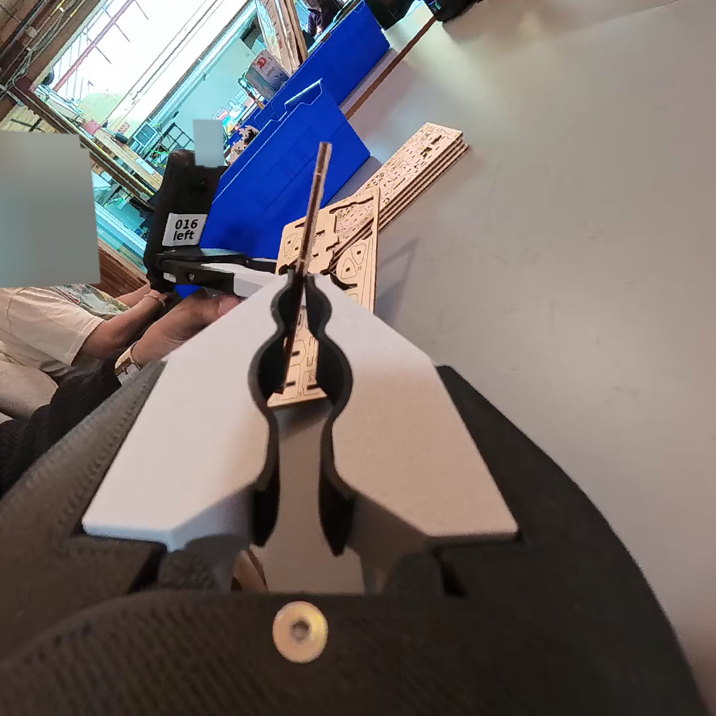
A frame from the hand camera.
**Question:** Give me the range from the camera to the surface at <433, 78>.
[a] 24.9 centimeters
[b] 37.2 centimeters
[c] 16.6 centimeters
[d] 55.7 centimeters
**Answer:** [d] 55.7 centimeters

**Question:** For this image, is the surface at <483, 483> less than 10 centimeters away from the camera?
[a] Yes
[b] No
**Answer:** [a] Yes

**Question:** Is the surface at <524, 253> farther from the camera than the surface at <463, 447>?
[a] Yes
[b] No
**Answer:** [a] Yes

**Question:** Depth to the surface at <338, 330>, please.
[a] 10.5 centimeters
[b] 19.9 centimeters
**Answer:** [a] 10.5 centimeters

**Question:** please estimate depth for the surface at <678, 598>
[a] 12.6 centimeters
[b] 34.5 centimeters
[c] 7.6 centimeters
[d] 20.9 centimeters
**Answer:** [a] 12.6 centimeters

